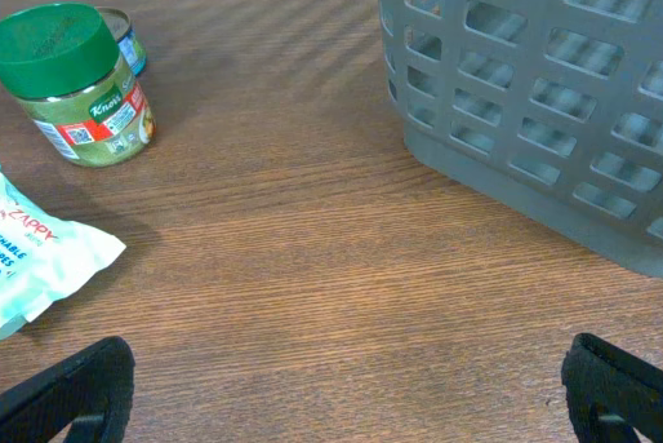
Could the gripper sweep through the whole left half of the photo and hit the pack at (25,255)?
[1] no [2] yes
2
Is `depth(the can at (123,25)) - depth(the pack at (25,255))` negative or positive?
[1] negative [2] positive
2
Scanning the photo from top to bottom, do you reach the pack at (25,255) after the can at (123,25)?
[1] yes [2] no
1
